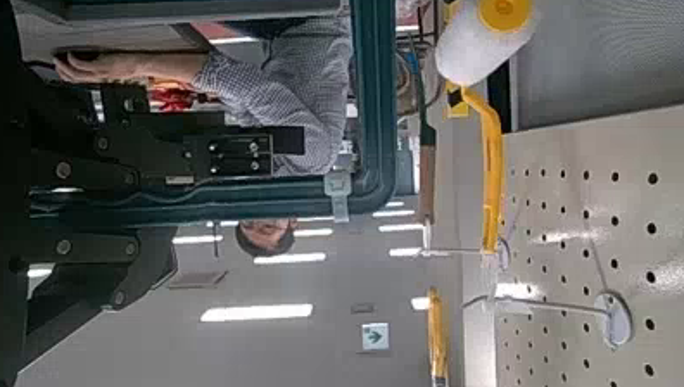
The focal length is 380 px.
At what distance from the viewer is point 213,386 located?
2.983 m

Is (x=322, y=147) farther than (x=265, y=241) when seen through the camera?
No

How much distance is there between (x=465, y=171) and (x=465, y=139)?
0.603 ft

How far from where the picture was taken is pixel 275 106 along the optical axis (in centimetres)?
100.5

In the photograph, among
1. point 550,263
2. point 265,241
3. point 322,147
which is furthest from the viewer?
point 265,241

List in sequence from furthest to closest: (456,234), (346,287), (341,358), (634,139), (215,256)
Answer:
(215,256)
(346,287)
(341,358)
(456,234)
(634,139)

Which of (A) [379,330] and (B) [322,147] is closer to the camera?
(B) [322,147]

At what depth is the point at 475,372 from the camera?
7.245 ft

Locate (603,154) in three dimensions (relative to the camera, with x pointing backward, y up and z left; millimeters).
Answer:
(-251, 26, -177)

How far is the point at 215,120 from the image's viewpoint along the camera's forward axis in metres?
0.321

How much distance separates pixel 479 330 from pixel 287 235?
4.981ft

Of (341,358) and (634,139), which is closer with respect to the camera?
(634,139)

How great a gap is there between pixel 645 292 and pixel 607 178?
7.5 centimetres

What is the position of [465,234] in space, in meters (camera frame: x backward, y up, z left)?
(-2.051, -0.225, -0.680)

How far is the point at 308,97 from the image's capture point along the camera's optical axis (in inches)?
44.59

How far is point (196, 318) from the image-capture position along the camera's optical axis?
3616 millimetres

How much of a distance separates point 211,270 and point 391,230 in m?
2.128

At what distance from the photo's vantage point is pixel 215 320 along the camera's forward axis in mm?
3579

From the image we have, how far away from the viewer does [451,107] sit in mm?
2147

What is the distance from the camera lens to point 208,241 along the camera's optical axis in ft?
15.348

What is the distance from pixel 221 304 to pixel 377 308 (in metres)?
1.561

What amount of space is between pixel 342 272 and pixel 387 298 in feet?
1.983

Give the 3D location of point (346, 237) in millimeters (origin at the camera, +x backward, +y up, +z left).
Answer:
(-4525, -535, -54)
